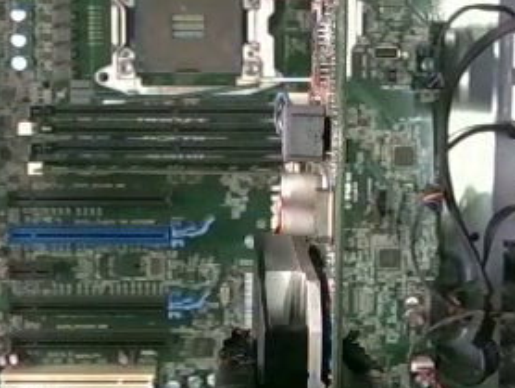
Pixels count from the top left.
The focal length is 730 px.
how far between the motherboard at 132,21 and the gpu at 297,298
1) 1.33 meters
2) 0.30 meters
3) 0.63 meters
4) 2.82 meters
2

How far away does the gpu at 297,298 sit from the point where this was shot?
1) 0.13 meters
2) 0.09 meters
1

Let me know the depth of the spot at 113,370.
1) 0.77 meters
2) 0.42 meters
3) 0.23 meters
4) 0.13 meters
2

Tell me the distance from the viewpoint to the motherboard at 132,21.
1) 0.21 meters
2) 0.40 meters
3) 0.76 meters
4) 0.11 meters
2

